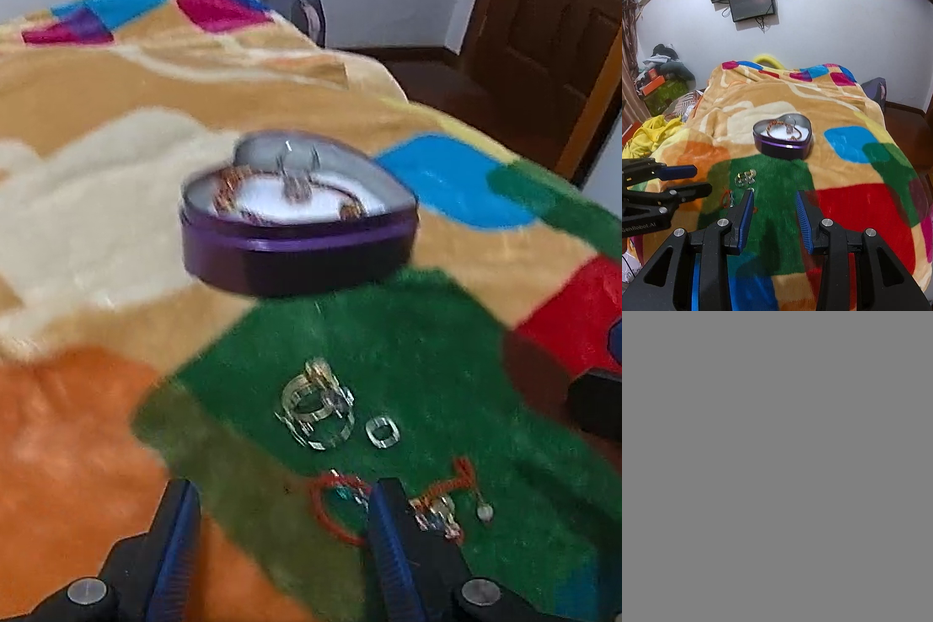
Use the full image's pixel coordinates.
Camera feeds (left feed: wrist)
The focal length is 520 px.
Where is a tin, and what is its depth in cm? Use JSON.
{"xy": [297, 242], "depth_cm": 19.8}
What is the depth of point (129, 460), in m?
0.142
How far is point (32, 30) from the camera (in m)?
0.564
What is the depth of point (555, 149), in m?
1.637
